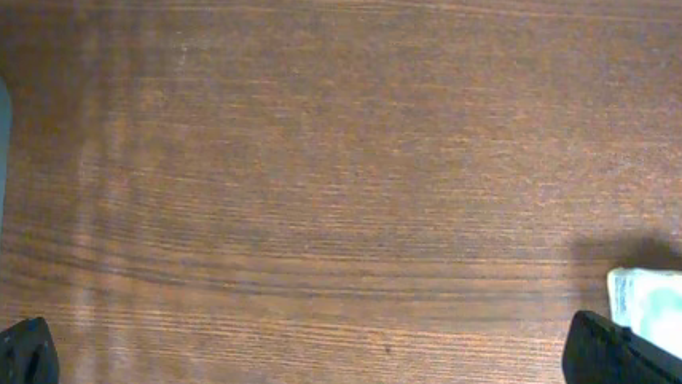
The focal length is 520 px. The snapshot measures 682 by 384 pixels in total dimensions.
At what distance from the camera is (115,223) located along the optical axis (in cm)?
28.6

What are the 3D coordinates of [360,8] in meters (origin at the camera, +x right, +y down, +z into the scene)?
(0.012, -0.109, 0.303)

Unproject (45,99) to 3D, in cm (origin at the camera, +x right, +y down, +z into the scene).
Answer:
(-17.7, -5.5, 29.7)

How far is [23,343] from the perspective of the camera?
0.281 feet

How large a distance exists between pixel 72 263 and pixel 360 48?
0.20 metres

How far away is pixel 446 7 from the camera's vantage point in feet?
0.99

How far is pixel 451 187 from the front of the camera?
286 millimetres

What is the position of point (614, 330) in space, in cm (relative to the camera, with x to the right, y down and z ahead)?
(4.4, 2.2, 8.7)

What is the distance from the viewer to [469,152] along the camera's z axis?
0.949ft

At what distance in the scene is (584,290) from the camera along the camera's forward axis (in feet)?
0.91

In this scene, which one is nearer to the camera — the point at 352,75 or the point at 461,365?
the point at 461,365

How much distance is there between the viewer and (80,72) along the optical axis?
0.981 feet

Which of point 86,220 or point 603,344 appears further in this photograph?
point 86,220

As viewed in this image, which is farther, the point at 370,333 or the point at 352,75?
the point at 352,75

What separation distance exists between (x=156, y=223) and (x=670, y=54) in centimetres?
30.4

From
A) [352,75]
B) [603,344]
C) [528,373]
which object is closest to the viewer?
[603,344]

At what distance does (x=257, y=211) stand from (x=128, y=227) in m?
0.07

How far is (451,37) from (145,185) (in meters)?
0.20

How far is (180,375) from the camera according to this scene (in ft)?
0.90

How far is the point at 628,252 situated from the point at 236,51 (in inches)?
9.53

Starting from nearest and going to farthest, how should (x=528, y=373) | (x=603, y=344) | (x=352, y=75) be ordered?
(x=603, y=344) → (x=528, y=373) → (x=352, y=75)

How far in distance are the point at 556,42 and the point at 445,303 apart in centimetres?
16.1

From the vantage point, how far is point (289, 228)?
28.4 cm
